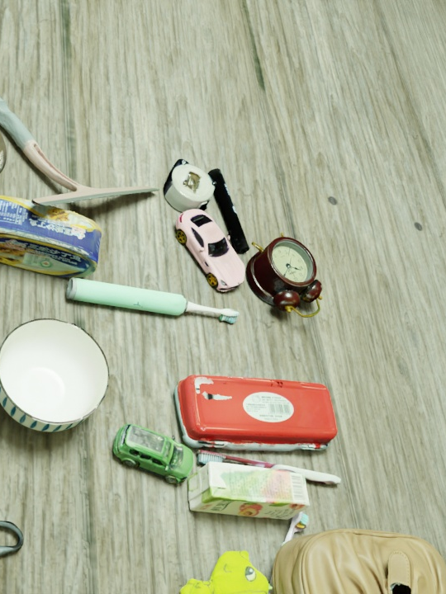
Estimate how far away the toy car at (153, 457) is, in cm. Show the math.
Endpoints: (115, 437), (192, 469)
True size ~ 9.0 cm
Size in the image = sqrt((192 - 115)**2 + (469 - 437)**2) = 83 px
Focal length ~ 760 px
Distance from the camera = focal length * true size / size in the image = 760 * 9.0 / 83 = 82.4 cm
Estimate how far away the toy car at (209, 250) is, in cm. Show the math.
Endpoints: (182, 212), (236, 288)
True size ~ 12.1 cm
Size in the image = sqrt((236 - 182)**2 + (288 - 212)**2) = 93 px
Distance from the camera = focal length * true size / size in the image = 760 * 12.1 / 93 = 98.9 cm
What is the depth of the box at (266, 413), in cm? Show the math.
Endpoints: (176, 408), (335, 417)
True size ~ 18.7 cm
Size in the image = sqrt((335 - 176)**2 + (417 - 408)**2) = 159 px
Distance from the camera = focal length * true size / size in the image = 760 * 18.7 / 159 = 89.4 cm
